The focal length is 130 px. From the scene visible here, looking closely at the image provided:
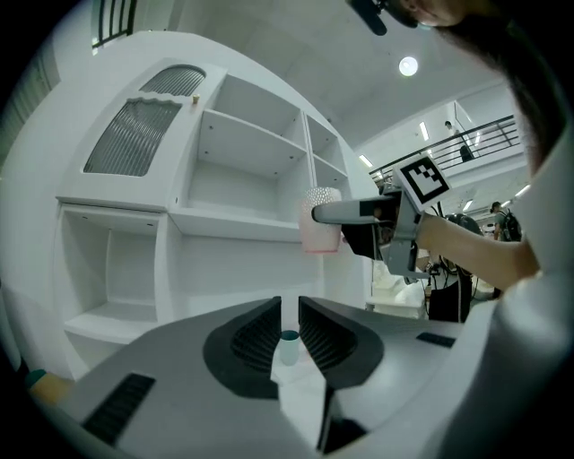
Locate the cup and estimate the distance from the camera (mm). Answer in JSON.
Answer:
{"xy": [319, 238], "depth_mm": 197}

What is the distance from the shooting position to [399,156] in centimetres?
400.6

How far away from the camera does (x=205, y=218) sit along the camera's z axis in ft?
0.855

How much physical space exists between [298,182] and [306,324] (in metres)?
0.502

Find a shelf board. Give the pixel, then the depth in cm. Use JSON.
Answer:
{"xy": [238, 224], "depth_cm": 31.8}

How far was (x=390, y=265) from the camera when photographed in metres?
0.152

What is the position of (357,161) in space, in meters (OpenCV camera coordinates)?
(0.894, -0.878, 1.516)

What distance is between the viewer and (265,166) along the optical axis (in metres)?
0.564

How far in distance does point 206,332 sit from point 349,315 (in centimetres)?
7.7

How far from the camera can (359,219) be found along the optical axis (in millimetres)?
157

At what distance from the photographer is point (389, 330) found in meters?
0.047

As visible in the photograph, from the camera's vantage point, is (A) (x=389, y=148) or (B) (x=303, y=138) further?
(A) (x=389, y=148)

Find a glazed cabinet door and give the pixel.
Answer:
(134, 134)

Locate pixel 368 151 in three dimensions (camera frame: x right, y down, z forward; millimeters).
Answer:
(3159, -3077, 4423)

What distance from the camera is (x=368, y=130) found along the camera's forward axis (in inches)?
148.17

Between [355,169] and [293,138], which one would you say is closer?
[293,138]

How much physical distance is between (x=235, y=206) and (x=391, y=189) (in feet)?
1.719

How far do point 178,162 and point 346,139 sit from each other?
19.303 ft

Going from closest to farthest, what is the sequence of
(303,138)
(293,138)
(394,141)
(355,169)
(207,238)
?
(207,238), (303,138), (293,138), (355,169), (394,141)

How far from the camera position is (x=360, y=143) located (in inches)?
163.27
